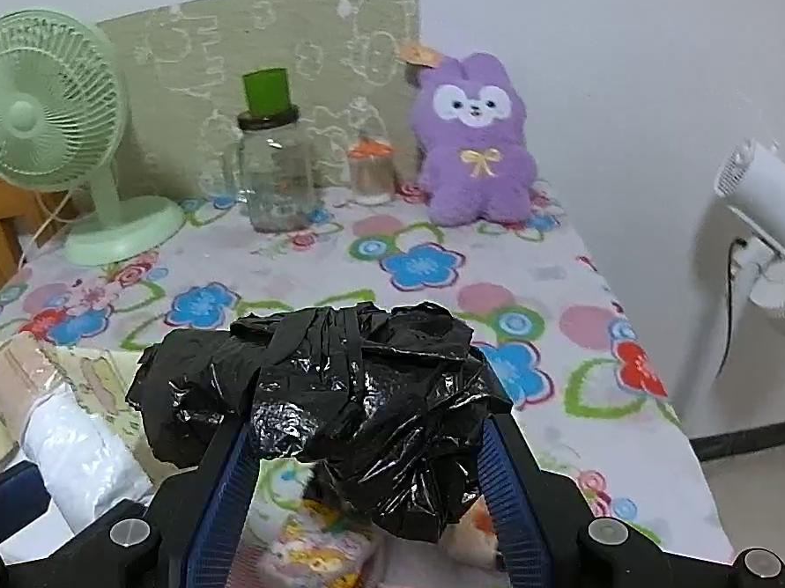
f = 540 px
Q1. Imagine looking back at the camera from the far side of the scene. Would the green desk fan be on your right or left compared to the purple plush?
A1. right

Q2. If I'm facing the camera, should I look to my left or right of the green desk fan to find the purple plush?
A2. left

